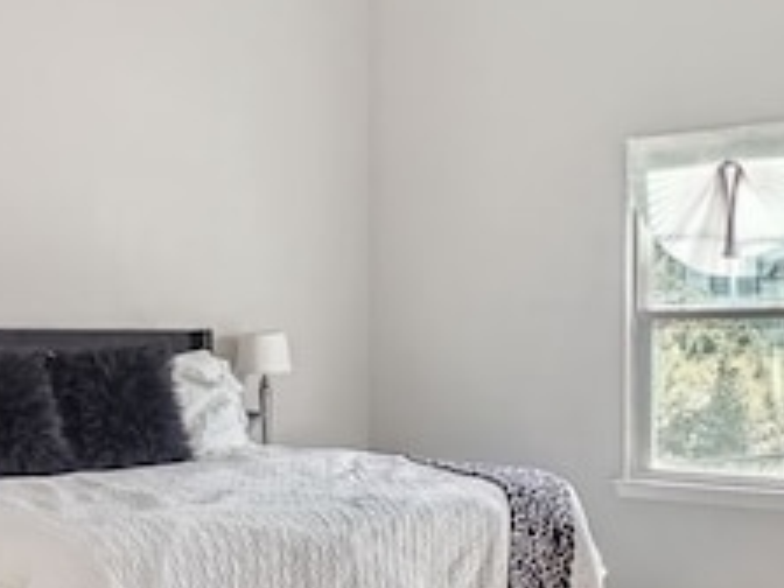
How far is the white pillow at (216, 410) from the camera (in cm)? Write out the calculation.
Edge pixels: (193, 350), (224, 455)
Physical span ≈ 38.5 cm
Span in the image = √((224 − 193)² + (455 − 350)²) = 109 px
Focal length ≈ 1300 px
Distance from the camera = focal length × physical span ÷ span in the image = 1300 × 38.5 ÷ 109 = 459.2 cm
